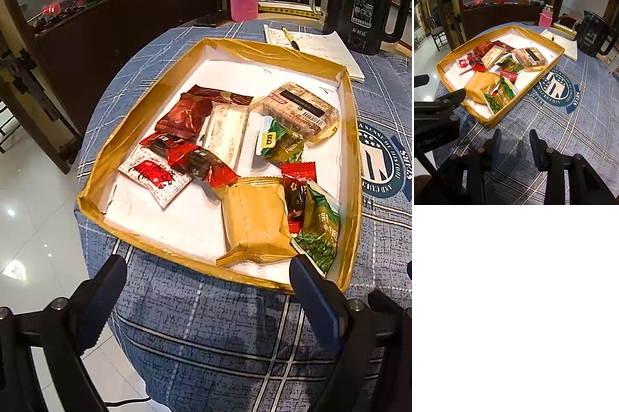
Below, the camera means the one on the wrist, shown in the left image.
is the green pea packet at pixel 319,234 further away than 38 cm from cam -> No.
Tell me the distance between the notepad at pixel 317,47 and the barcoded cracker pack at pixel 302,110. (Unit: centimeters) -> 25.4
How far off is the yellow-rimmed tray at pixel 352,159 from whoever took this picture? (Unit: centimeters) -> 18.0
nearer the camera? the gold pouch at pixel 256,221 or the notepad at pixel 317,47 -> gold pouch
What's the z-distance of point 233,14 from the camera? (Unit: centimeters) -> 47.1
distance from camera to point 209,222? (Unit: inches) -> 7.7
